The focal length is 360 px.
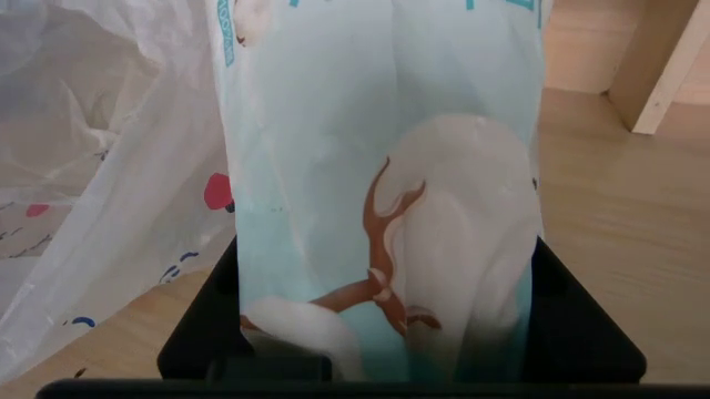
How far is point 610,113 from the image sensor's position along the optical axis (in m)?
0.386

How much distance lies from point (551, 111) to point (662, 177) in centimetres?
13.2

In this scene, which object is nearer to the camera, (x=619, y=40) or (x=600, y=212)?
(x=600, y=212)

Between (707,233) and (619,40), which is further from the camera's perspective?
(619,40)

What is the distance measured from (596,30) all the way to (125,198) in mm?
466

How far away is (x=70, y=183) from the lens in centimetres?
27.6

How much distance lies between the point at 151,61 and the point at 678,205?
428 millimetres

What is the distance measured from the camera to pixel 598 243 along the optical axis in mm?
237

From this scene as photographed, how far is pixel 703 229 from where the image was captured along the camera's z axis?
0.248 m

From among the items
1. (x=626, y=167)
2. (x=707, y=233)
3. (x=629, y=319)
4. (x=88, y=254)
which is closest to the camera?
(x=88, y=254)

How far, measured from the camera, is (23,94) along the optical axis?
29.9 centimetres

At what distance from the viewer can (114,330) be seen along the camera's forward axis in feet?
0.596

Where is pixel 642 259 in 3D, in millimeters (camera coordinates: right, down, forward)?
(181, 38, 225)

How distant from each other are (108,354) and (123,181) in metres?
0.086

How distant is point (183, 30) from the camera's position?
0.894ft

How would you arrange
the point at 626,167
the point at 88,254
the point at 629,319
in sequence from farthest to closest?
the point at 626,167
the point at 629,319
the point at 88,254

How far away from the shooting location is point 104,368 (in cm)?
16.7

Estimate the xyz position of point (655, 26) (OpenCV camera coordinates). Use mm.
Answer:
(283, -162, 338)

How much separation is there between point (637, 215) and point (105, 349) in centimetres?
34.0

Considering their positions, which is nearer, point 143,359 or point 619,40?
point 143,359

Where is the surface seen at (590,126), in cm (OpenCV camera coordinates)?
(24.3, -7.3, 36.8)

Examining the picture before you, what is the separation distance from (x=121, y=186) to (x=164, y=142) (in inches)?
1.09

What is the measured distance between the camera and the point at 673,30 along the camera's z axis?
30.8 cm
